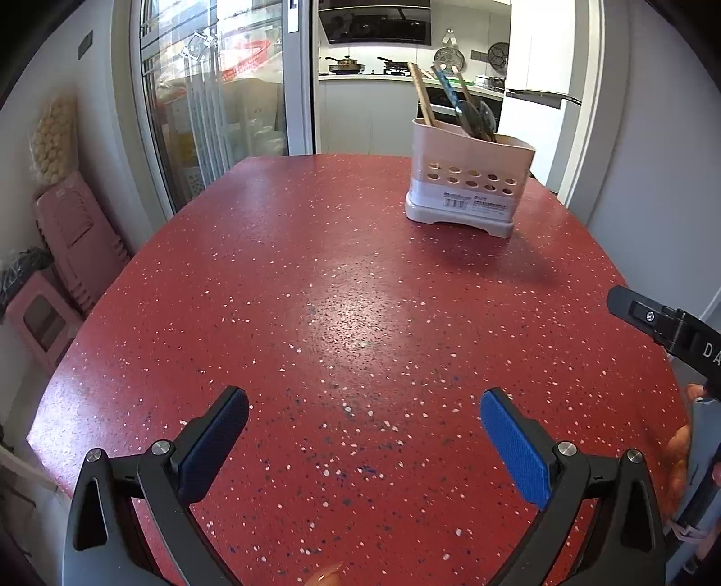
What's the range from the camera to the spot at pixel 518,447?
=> 7.2 cm
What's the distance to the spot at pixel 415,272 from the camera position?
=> 27.9 cm
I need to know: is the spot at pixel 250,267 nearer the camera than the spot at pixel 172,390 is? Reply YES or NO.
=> NO
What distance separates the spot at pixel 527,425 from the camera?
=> 7.7 cm
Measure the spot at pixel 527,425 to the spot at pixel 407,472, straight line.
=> 10.1 cm
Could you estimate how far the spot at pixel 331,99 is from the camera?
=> 160.4 cm
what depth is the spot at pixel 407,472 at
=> 15.1 cm
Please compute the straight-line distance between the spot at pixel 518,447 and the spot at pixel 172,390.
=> 23.4 cm
